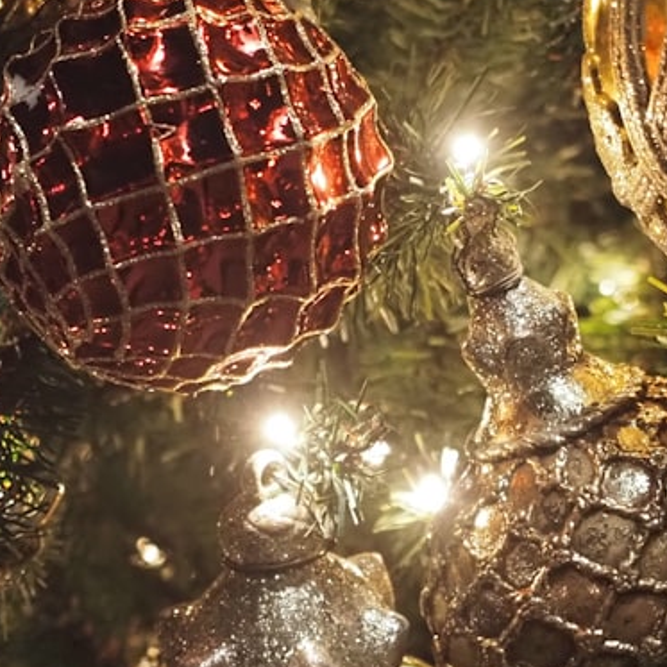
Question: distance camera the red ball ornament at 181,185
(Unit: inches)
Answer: ~22.5 in

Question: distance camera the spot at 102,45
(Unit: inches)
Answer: ~23.0 in

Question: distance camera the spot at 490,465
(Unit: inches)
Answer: ~23.5 in

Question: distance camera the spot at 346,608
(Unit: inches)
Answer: ~23.9 in

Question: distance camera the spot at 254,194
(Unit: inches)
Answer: ~22.7 in

